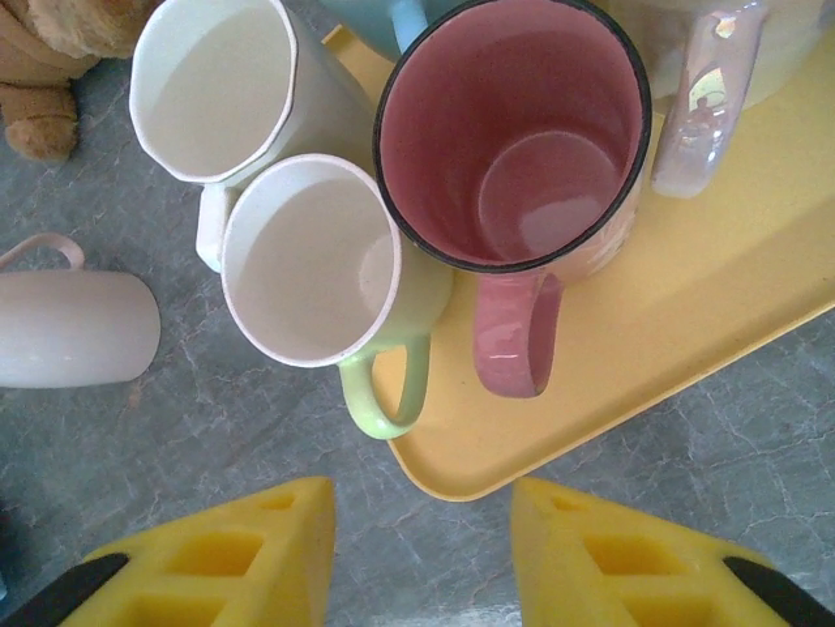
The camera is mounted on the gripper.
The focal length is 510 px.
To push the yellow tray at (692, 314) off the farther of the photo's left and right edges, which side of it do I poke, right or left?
right
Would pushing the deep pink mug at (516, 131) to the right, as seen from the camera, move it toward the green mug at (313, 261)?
no
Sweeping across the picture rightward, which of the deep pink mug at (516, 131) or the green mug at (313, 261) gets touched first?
the green mug
